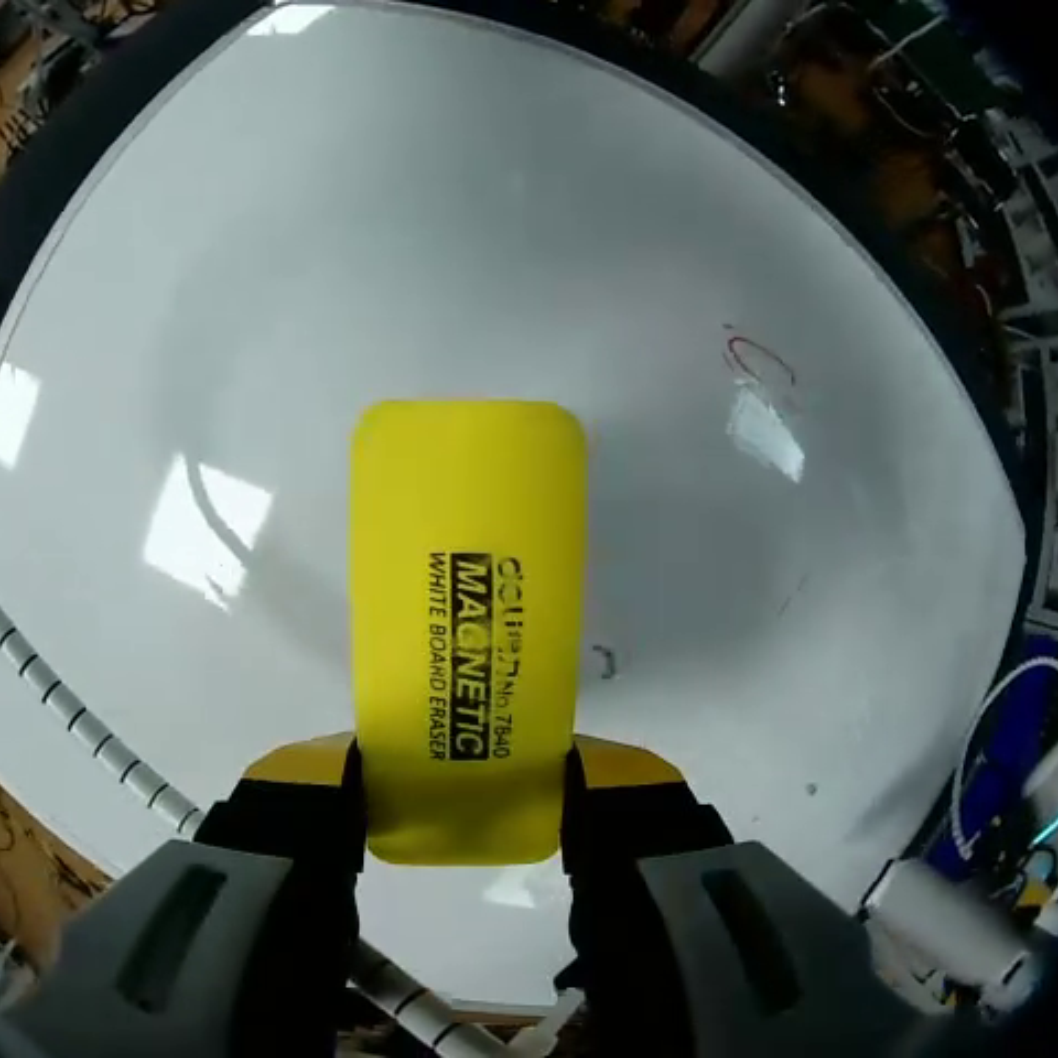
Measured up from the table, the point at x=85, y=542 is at 0 cm.
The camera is 17 cm above the table.
